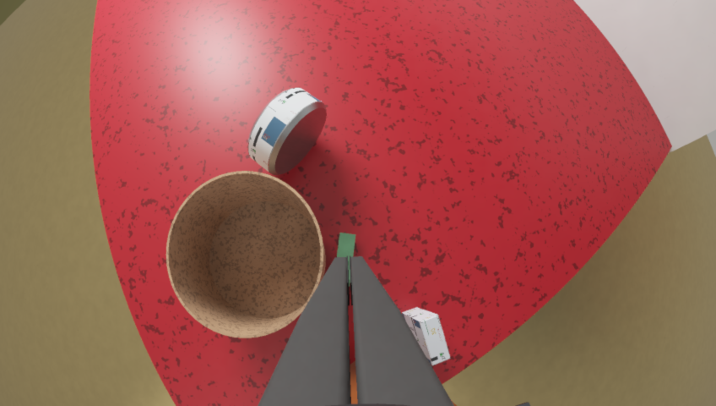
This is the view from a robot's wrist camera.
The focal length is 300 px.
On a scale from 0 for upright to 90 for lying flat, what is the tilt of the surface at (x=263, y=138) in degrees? 49°
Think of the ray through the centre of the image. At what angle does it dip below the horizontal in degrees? 75°
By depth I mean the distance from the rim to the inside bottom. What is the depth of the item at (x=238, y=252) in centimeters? 9 cm
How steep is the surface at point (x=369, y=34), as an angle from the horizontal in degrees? 0°
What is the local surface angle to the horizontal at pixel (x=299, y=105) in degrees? 18°
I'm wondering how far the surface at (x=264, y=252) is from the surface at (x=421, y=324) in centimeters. 16 cm
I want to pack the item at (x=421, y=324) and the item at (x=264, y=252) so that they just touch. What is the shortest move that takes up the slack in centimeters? 9 cm
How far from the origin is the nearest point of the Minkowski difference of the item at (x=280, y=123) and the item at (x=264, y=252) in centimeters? 2 cm
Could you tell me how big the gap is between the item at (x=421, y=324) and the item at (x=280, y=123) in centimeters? 18 cm
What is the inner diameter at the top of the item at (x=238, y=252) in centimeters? 12 cm
